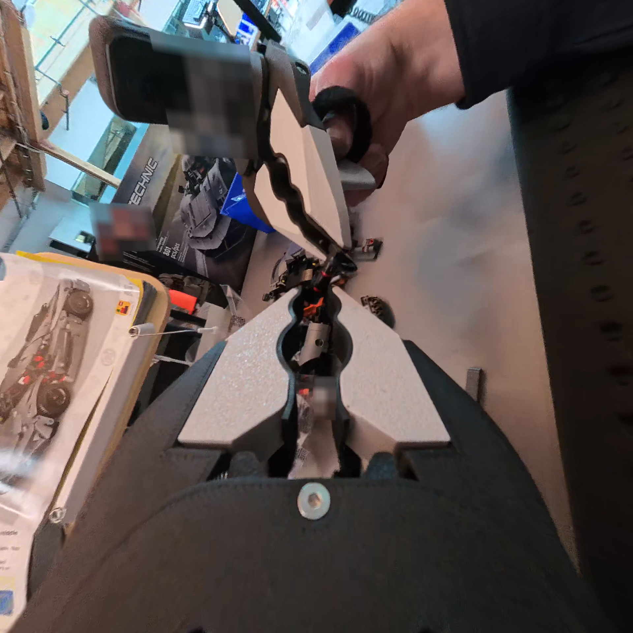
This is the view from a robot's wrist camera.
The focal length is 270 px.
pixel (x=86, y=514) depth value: 5.1 centimetres.
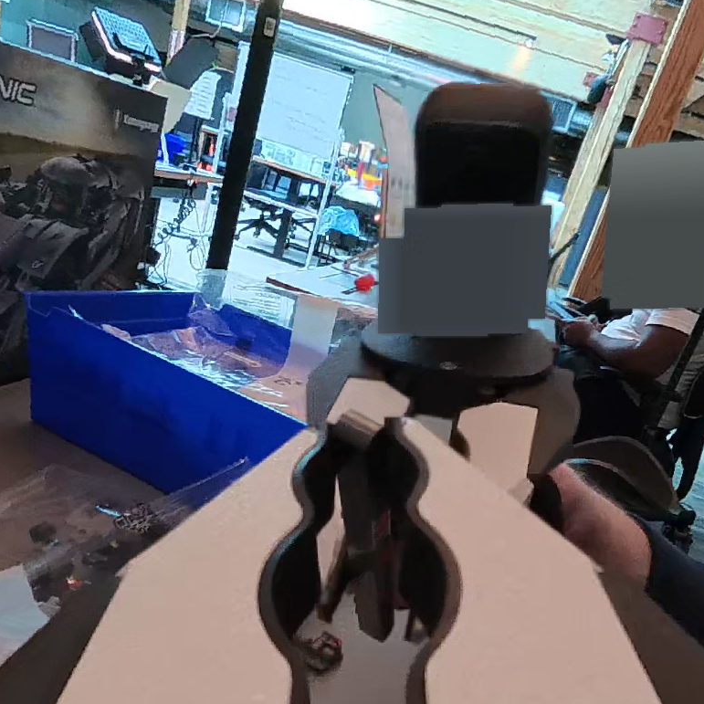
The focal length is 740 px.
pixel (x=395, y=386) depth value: 26.6 centimetres.
